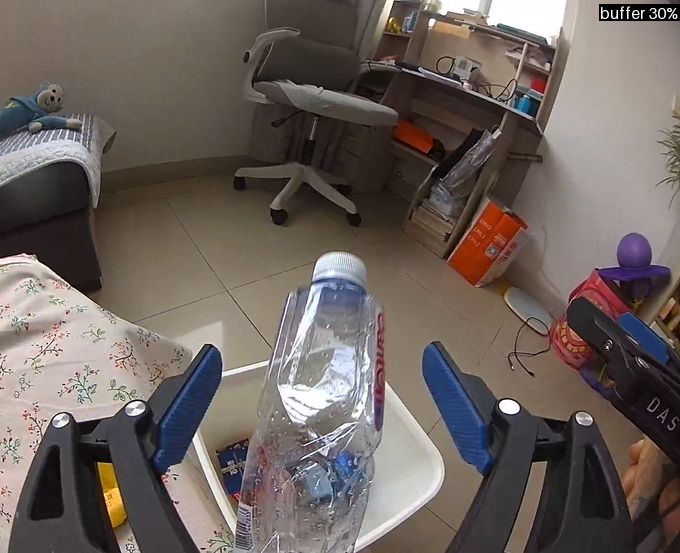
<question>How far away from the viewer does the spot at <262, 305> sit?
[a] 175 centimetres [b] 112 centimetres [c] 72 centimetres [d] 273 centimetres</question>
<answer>c</answer>
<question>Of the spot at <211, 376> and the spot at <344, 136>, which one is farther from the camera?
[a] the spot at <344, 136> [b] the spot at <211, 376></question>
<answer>a</answer>
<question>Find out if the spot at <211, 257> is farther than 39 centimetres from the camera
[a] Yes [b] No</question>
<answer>a</answer>
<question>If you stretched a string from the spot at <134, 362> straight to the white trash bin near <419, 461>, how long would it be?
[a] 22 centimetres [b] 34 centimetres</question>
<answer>b</answer>
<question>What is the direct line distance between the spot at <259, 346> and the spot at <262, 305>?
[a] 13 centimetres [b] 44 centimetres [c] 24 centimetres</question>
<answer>a</answer>
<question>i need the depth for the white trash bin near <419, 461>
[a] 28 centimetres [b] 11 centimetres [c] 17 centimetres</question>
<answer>a</answer>
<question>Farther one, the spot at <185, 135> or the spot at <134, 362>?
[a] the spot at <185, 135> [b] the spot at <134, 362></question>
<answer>a</answer>
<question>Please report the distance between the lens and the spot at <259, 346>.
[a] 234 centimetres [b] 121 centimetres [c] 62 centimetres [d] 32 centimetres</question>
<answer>c</answer>
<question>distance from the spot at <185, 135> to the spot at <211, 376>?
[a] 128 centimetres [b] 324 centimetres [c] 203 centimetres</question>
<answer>a</answer>
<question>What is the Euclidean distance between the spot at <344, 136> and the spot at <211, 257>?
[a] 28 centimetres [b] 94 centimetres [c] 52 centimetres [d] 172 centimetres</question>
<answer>b</answer>
